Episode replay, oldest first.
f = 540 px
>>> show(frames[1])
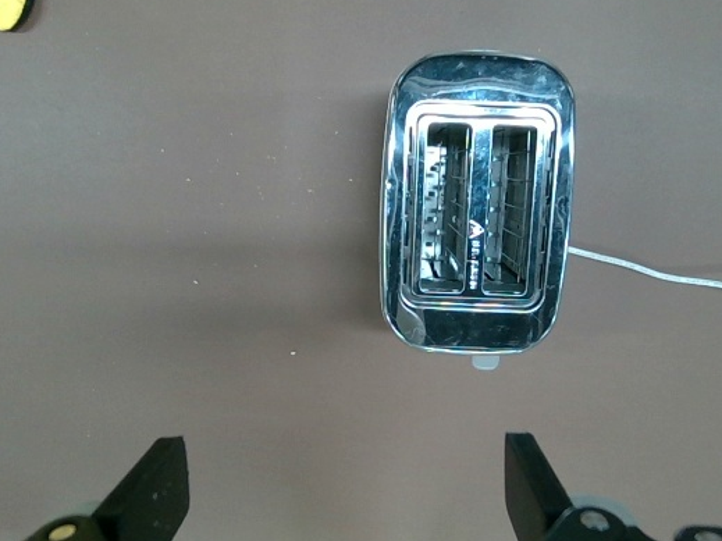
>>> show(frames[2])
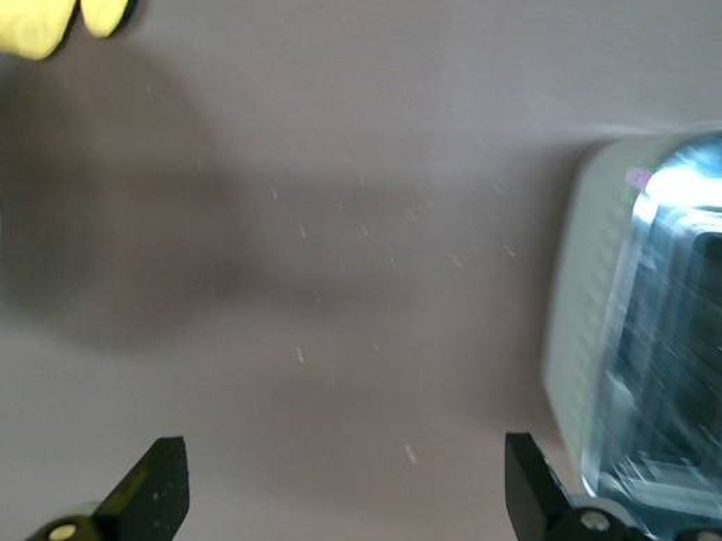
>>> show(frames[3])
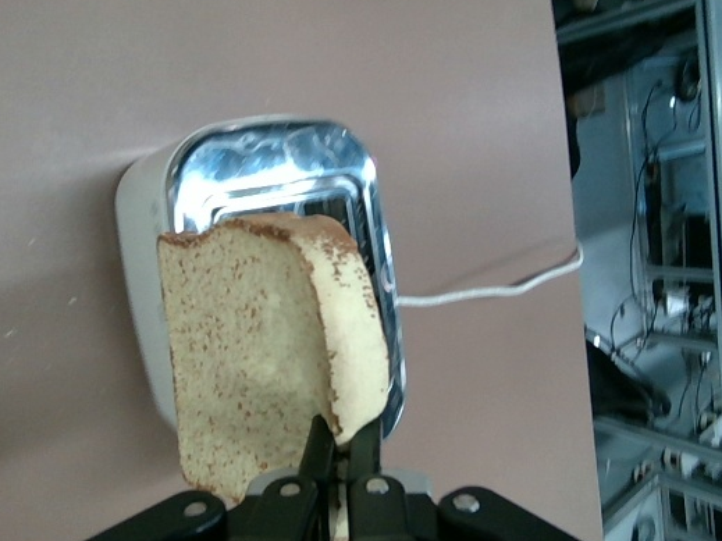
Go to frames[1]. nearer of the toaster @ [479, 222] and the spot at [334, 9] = toaster @ [479, 222]
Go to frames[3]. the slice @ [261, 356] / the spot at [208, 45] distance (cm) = 39.5
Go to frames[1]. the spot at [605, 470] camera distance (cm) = 65.1
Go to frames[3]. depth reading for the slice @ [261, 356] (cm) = 18.3
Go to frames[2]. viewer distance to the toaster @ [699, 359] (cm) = 30.2
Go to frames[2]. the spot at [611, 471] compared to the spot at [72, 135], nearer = spot at [611, 471]
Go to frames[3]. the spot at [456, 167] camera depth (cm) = 66.4
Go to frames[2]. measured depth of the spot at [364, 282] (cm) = 49.3
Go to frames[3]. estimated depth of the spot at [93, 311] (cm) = 44.8
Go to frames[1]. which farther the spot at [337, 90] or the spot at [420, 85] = spot at [337, 90]
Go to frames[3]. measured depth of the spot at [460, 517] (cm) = 10.6
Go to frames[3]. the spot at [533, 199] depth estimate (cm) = 74.9
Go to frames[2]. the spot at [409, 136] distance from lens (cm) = 45.8
